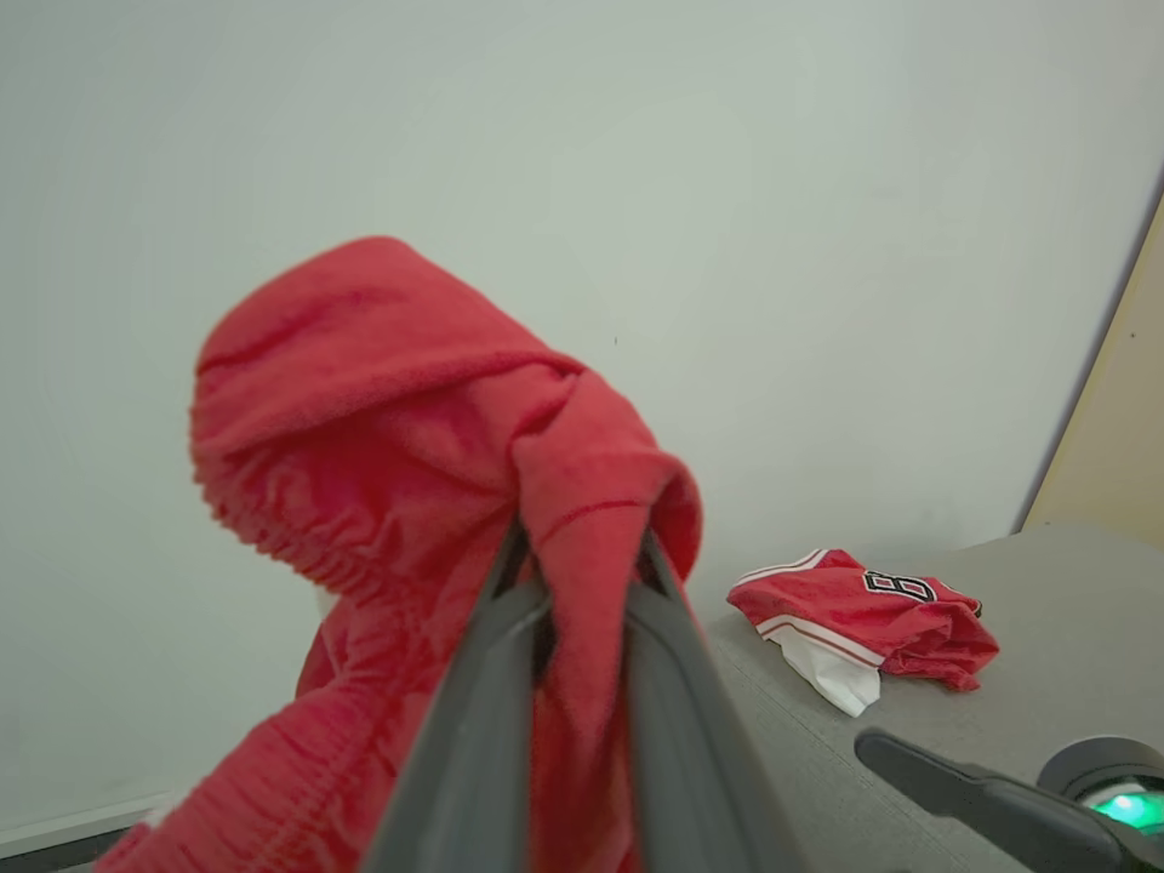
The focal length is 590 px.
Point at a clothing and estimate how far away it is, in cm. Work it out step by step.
Position in the image: (856, 622)
Endpoints: (824, 696), (888, 575)
Span in the image = √((888 - 824)² + (696 - 575)²) = 137 px
Physical span ≈ 12.8 cm
Depth = focal length · physical span / span in the image = 590 · 12.8 / 137 = 55.1 cm
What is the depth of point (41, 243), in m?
0.423
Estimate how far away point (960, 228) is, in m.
0.944
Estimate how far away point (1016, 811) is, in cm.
14.1
